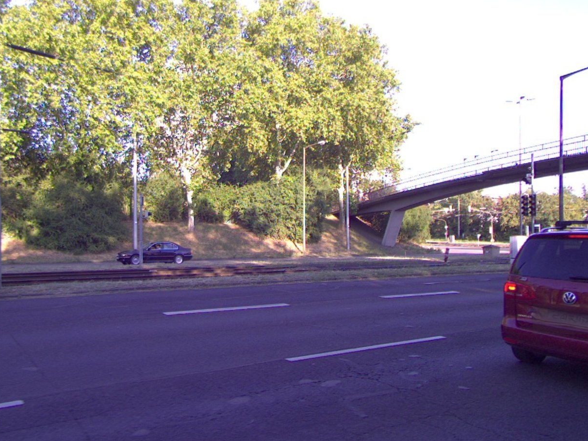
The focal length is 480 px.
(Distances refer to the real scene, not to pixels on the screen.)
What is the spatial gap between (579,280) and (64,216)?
35.1 metres

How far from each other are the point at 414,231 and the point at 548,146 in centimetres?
3160

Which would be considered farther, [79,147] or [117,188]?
[117,188]

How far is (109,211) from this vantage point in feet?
117

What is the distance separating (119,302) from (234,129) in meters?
46.5

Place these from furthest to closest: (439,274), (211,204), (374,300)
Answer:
(211,204), (439,274), (374,300)

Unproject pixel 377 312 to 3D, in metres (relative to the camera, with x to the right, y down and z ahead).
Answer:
(1.45, 1.58, 8.73)

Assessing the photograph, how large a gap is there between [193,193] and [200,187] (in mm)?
5803

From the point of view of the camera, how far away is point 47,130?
37.2 m

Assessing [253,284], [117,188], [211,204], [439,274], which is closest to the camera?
[253,284]

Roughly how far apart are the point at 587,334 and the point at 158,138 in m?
47.8

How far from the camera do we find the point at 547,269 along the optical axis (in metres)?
5.55

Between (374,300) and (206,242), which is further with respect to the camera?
(206,242)

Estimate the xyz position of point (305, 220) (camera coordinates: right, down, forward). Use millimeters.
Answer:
(1093, 45, 49579)

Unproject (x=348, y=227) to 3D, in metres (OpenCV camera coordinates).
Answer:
(6.14, 0.78, 56.45)

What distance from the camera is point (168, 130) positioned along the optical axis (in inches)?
1750

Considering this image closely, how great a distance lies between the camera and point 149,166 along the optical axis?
1832 inches

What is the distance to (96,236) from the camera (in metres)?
35.5

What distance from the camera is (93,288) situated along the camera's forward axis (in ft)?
33.8

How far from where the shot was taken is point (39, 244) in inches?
1294

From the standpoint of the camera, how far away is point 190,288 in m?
10.9

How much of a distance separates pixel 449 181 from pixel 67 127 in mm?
33267

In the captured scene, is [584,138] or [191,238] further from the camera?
[191,238]
